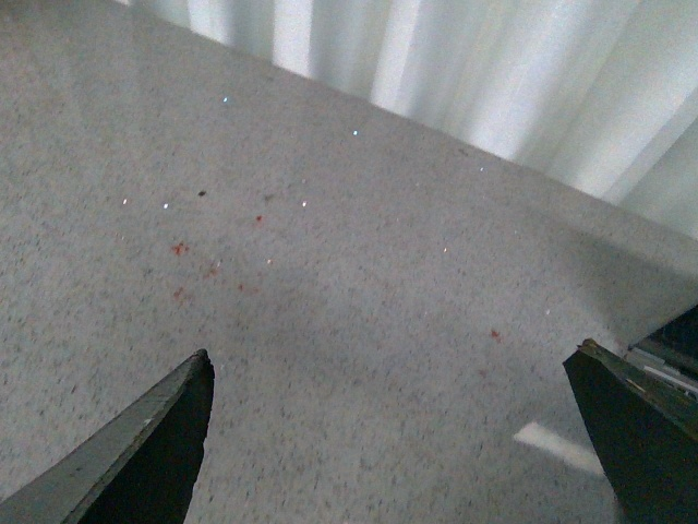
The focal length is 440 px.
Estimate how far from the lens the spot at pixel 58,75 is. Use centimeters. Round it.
Somewhere near 50 cm.

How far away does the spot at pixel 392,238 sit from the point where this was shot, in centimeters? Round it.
Looks like 44 cm.

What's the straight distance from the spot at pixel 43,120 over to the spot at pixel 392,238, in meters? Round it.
Estimated: 0.38 m.

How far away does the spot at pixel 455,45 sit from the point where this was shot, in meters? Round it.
Somewhere near 0.51 m.

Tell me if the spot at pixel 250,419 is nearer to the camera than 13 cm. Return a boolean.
false

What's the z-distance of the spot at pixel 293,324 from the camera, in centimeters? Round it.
I'd estimate 35 cm.

